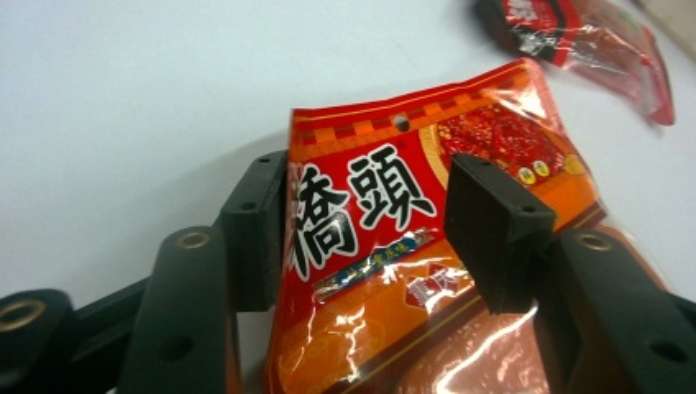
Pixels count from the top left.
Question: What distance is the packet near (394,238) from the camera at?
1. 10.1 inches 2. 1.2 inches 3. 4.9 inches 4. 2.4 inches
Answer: 3. 4.9 inches

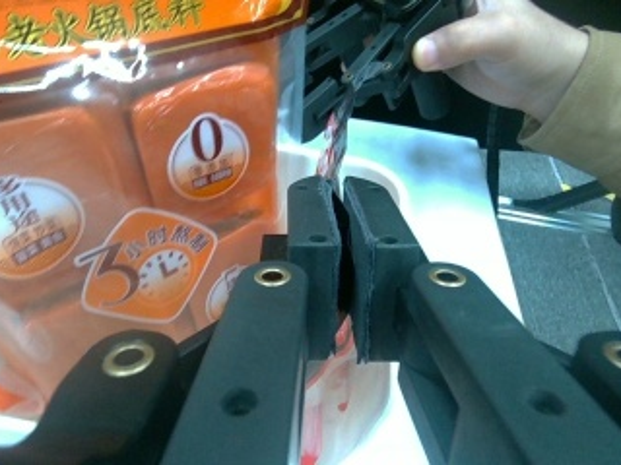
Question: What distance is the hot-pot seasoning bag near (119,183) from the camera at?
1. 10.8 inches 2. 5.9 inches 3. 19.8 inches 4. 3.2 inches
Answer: 2. 5.9 inches

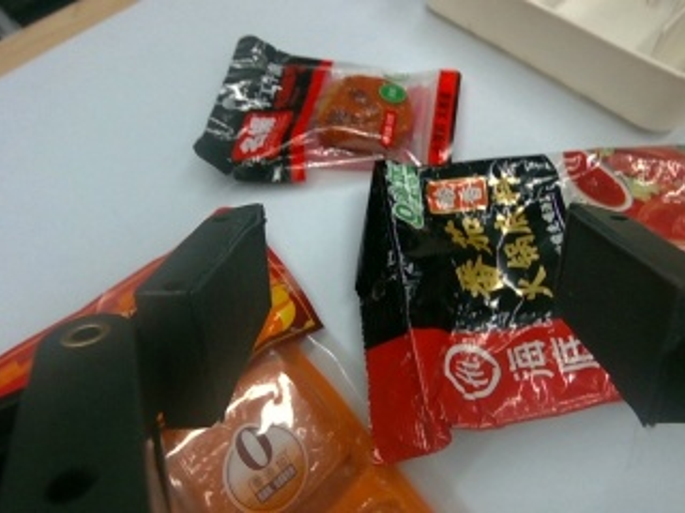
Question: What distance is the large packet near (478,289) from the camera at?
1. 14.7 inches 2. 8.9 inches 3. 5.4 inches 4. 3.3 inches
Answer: 2. 8.9 inches

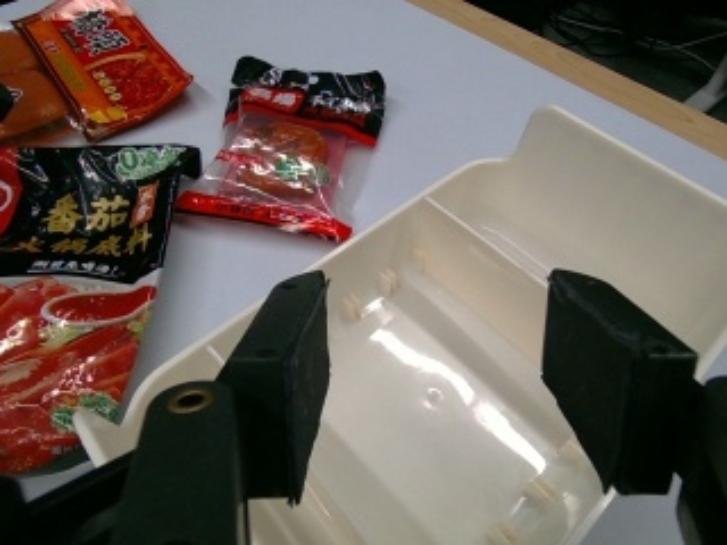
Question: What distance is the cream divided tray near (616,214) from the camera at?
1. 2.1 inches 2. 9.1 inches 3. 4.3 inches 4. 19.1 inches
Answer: 2. 9.1 inches

